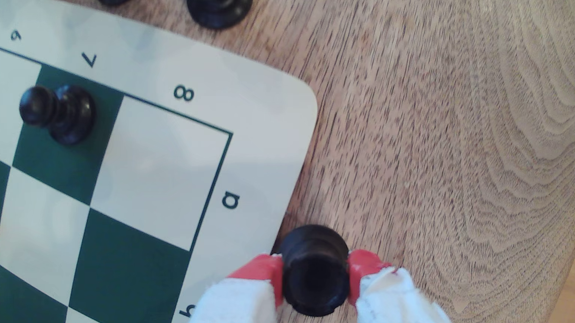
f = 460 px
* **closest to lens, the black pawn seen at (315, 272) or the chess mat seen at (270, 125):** black pawn
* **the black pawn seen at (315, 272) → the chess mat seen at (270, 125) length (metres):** 0.045
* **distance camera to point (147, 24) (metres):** 0.133
